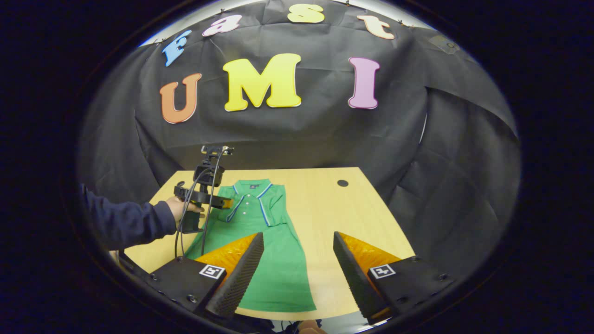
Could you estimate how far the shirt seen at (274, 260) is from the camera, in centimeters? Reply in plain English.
The estimated depth of the shirt seen at (274, 260) from the camera is 33.7 centimeters.

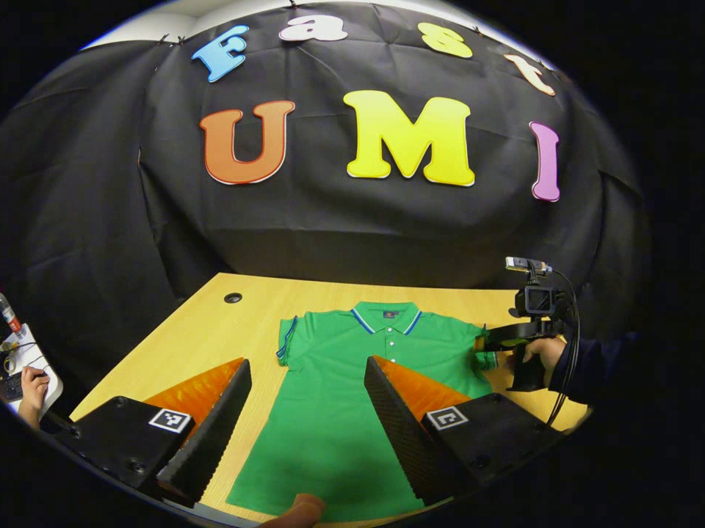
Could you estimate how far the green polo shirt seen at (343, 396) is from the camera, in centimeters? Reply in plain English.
The estimated depth of the green polo shirt seen at (343, 396) from the camera is 33.3 centimeters.

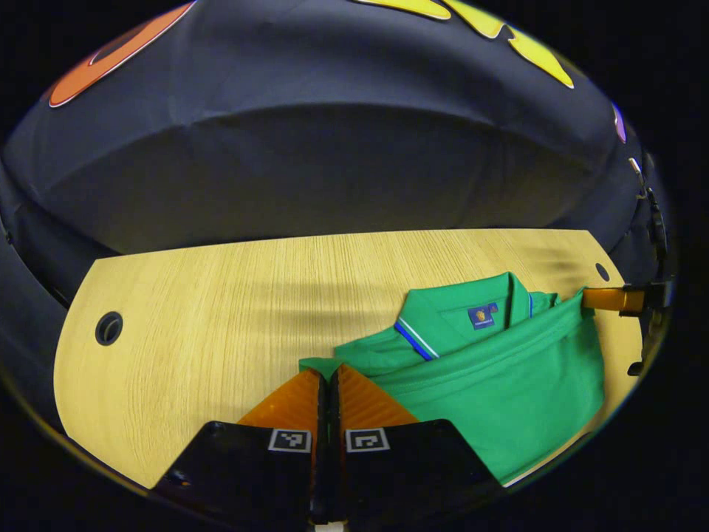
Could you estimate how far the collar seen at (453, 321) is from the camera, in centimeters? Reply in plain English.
The estimated depth of the collar seen at (453, 321) from the camera is 20.7 centimeters.

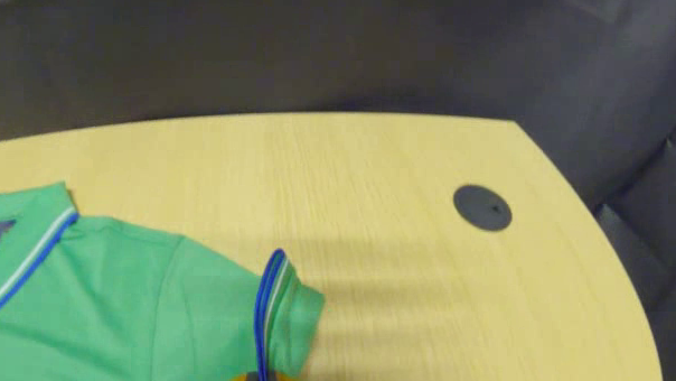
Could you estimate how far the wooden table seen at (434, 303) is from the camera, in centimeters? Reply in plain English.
The estimated depth of the wooden table seen at (434, 303) from the camera is 21.2 centimeters.

